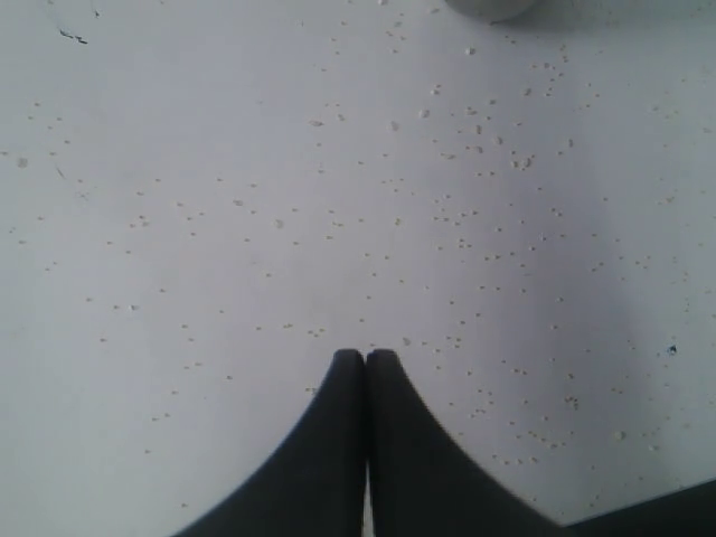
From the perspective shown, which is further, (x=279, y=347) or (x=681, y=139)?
(x=681, y=139)

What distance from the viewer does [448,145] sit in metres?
0.305

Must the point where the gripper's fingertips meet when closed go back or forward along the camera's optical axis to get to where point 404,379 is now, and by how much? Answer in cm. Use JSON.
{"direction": "back", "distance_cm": 2.1}

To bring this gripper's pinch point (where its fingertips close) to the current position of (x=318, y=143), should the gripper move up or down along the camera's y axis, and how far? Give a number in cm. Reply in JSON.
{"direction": "up", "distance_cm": 8.5}

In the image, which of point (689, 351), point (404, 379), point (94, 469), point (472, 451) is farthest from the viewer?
point (689, 351)

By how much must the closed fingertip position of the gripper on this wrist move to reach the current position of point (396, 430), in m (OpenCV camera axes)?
(0.004, -0.004, -0.036)

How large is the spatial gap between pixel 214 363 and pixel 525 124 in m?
0.213

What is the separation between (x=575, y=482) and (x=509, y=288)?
10.9cm

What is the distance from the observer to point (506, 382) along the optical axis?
298 mm

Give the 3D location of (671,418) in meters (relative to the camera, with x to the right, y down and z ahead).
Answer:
(0.176, 0.098, 0.310)

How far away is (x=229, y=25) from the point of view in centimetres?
29.3

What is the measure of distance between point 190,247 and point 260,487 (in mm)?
226

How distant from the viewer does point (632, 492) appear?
0.303 metres

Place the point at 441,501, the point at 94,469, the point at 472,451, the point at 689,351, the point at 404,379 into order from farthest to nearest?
the point at 689,351
the point at 472,451
the point at 94,469
the point at 404,379
the point at 441,501

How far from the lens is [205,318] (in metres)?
0.279

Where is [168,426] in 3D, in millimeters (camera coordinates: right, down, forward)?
(-92, 90, 273)

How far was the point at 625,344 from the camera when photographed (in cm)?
31.0

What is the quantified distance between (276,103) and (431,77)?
87 millimetres

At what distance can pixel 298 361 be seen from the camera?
284 millimetres

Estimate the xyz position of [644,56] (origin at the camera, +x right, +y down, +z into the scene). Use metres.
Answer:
(0.168, -0.109, 0.324)

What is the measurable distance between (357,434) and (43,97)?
0.880 feet

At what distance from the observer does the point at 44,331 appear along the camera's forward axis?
268 mm

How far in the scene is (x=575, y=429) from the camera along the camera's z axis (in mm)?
302

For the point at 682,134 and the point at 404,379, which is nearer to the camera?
the point at 404,379

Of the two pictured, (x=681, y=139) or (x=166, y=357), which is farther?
(x=681, y=139)

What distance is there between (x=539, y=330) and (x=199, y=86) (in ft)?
0.736

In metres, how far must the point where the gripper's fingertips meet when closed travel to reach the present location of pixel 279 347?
0.170
